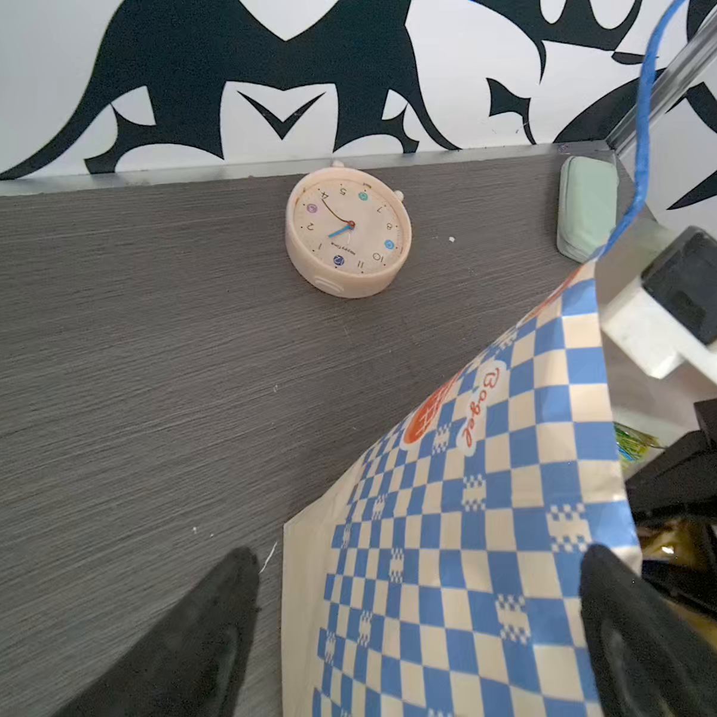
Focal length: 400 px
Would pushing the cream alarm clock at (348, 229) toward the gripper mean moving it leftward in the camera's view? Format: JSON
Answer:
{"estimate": "no"}
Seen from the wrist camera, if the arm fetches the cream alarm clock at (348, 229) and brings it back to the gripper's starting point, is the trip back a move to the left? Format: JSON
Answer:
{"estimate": "no"}
